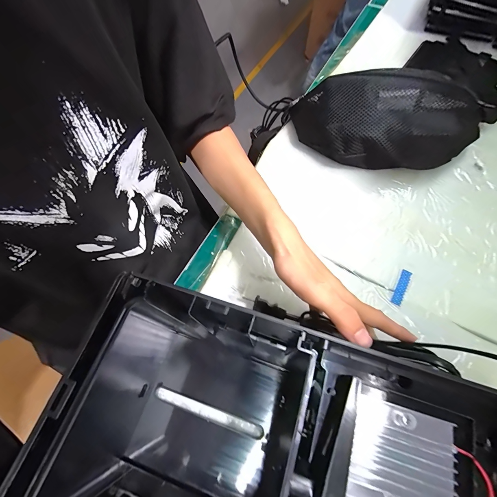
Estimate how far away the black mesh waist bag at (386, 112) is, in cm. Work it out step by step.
Endpoints: (290, 118), (482, 118)
Physical size ≈ 28.8 cm
Size in pixels = 482 - 290 = 192 px
Focal length ≈ 260 px
Distance from the camera = focal length * physical size / size in pixels = 260 * 28.8 / 192 = 39.0 cm
